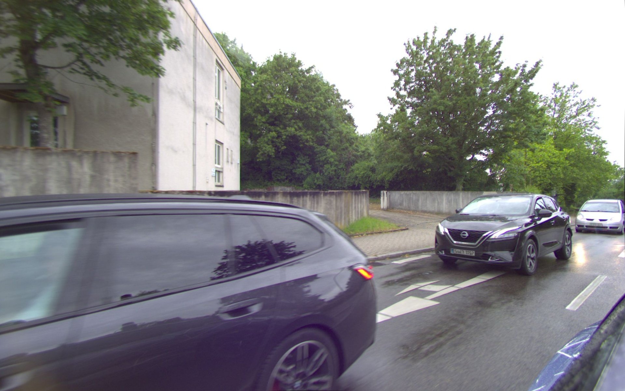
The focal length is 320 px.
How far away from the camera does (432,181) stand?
27656 mm

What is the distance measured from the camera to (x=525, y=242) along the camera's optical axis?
6.10 m

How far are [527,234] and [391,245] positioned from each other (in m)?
3.57

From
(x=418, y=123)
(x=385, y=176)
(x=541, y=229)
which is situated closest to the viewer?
(x=541, y=229)

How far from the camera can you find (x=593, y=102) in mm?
38974

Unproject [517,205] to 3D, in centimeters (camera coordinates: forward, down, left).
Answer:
(882, 36, -570)

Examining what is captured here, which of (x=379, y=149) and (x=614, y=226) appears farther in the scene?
(x=379, y=149)

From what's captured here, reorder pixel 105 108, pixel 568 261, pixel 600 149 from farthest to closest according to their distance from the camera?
1. pixel 600 149
2. pixel 105 108
3. pixel 568 261

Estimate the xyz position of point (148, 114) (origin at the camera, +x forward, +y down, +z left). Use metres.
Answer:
(11.22, -2.59, 5.54)

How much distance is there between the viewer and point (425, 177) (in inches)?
1136

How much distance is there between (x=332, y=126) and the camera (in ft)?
122

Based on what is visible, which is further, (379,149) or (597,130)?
(597,130)

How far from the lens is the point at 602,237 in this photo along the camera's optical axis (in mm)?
12321

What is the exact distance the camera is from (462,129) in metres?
25.3

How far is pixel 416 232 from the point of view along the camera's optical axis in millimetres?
11823

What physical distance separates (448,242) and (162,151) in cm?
965

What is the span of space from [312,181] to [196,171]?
67.0 feet

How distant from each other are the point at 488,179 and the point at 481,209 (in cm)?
2064

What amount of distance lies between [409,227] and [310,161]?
86.8 ft

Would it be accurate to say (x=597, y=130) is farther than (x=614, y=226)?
Yes

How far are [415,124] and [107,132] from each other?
1909cm

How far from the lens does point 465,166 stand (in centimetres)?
2251

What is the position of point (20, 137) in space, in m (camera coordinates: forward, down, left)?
(11.33, -1.81, 10.07)
